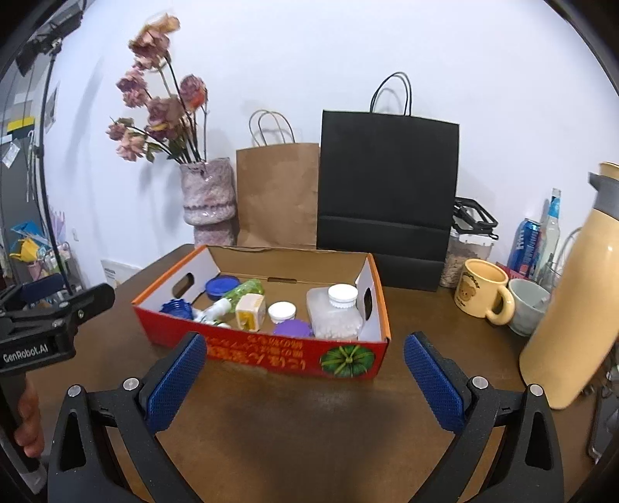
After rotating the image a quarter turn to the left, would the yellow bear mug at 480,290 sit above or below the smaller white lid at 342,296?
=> above
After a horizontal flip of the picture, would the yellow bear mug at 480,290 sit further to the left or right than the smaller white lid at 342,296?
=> left
